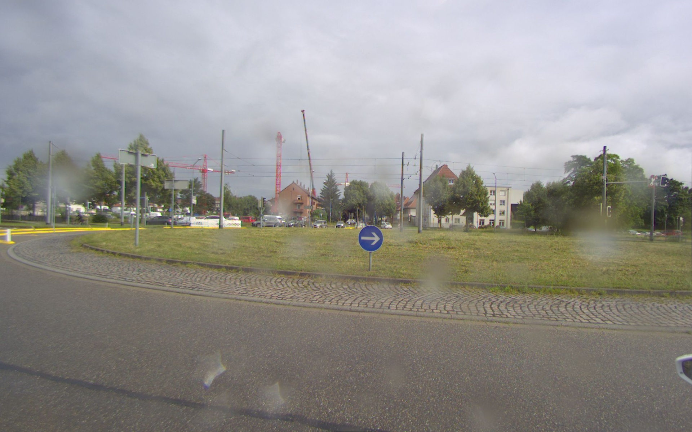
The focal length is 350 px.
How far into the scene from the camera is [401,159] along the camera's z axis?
4013cm

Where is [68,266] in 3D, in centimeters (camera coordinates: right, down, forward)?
(-641, 106, 813)

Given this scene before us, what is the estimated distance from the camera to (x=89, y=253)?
10.4m

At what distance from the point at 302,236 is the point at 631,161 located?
6550 centimetres

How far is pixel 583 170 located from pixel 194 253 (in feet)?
200

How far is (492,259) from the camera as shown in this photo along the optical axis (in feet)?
32.8

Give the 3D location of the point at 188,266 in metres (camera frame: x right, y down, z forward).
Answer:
(-3.84, 1.11, 8.52)

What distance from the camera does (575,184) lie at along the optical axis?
190 ft

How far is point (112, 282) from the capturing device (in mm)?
6808

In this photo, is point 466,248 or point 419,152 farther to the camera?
point 419,152

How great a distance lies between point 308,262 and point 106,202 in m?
74.1

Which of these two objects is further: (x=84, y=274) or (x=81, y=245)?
(x=81, y=245)

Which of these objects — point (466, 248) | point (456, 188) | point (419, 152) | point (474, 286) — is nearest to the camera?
point (474, 286)

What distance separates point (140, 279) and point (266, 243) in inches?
220

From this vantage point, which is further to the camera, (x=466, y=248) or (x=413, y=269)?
(x=466, y=248)

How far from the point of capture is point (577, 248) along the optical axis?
45.1 ft

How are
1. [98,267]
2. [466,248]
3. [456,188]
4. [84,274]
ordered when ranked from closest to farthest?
[84,274]
[98,267]
[466,248]
[456,188]

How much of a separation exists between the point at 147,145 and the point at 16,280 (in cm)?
6368

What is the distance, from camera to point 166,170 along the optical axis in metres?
62.5

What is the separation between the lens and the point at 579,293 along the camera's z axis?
6548mm

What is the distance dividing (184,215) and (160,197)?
1265cm

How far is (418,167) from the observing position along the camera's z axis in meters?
31.3

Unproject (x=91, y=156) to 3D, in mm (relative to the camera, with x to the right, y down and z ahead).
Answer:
(-46910, -10943, 64672)
